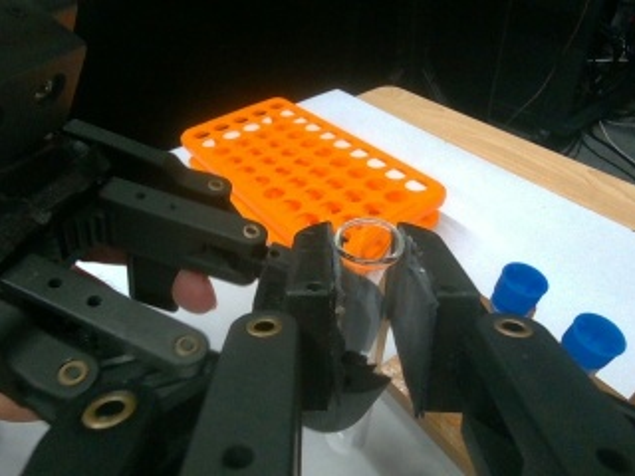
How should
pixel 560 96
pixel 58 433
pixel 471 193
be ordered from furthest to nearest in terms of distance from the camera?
pixel 560 96 → pixel 471 193 → pixel 58 433

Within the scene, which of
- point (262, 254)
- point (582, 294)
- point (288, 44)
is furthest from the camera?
point (288, 44)

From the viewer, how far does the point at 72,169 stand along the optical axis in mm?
126

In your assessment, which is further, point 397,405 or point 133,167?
point 397,405

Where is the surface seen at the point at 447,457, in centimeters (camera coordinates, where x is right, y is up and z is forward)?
(6.9, -11.7, 22.9)

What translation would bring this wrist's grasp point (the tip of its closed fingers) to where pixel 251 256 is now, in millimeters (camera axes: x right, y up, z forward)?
(-30, 1, 21)

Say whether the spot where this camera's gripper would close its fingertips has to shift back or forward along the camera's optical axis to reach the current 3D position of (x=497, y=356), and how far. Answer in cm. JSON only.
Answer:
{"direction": "back", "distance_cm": 5.2}

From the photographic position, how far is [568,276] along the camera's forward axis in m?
0.32

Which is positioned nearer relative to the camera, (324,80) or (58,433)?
(58,433)

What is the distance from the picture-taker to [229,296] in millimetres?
326

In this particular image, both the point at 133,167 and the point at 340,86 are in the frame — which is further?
the point at 340,86

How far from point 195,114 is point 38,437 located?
3.361 feet

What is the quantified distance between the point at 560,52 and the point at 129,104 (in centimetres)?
123.0

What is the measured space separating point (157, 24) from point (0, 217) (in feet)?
3.44

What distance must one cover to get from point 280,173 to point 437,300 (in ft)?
1.02

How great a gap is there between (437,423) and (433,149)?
12.22 inches

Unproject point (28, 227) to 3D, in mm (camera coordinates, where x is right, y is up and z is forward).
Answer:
(-76, 3, 113)

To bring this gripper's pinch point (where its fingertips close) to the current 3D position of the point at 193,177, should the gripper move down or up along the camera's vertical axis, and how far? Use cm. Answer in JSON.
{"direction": "up", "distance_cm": 2.7}

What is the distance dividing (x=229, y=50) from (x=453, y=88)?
835mm

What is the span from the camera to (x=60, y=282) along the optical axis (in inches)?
4.14

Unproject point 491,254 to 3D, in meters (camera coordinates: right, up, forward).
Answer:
(0.137, -0.013, 0.339)

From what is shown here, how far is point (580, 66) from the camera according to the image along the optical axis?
1.34 meters

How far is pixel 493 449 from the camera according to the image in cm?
6.6

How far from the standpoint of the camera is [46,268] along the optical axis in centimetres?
10.4

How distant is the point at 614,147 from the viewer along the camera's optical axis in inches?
61.32

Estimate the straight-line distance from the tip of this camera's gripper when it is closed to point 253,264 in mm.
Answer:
39

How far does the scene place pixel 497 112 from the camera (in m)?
1.50
